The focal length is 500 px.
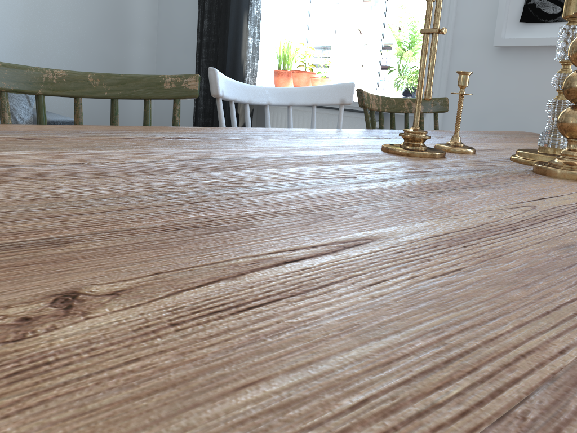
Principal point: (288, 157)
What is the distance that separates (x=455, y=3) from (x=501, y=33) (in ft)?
0.99

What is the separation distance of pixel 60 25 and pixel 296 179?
435cm

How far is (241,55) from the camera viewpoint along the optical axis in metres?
3.56

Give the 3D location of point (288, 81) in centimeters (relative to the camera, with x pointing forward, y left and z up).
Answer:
(370, 0, 57)

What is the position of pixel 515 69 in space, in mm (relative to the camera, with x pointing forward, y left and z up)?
(2198, -1007, 391)

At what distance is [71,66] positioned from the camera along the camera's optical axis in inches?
172

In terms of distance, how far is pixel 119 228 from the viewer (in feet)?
1.05

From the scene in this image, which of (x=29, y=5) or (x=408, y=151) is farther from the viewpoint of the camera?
(x=29, y=5)

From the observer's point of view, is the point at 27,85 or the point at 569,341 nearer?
the point at 569,341

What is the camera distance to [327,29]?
375cm

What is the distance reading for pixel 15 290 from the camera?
0.72 ft

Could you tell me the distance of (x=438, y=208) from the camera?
0.46 m

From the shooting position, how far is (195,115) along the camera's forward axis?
3.93m

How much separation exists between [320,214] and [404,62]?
9.09ft

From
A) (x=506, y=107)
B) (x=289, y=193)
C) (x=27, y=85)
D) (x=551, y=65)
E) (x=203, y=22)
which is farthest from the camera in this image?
(x=203, y=22)

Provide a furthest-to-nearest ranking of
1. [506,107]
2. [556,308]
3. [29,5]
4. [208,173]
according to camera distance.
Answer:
[29,5]
[506,107]
[208,173]
[556,308]

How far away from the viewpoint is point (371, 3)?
3426 millimetres

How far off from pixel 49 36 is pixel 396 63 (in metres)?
2.93

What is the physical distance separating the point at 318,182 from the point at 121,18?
14.9 feet

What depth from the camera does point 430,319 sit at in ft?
0.72

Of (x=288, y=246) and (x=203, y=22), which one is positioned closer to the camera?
(x=288, y=246)

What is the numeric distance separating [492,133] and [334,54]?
2179 millimetres

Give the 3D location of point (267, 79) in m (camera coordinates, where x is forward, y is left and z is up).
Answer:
(3.85, 0.16, 0.60)
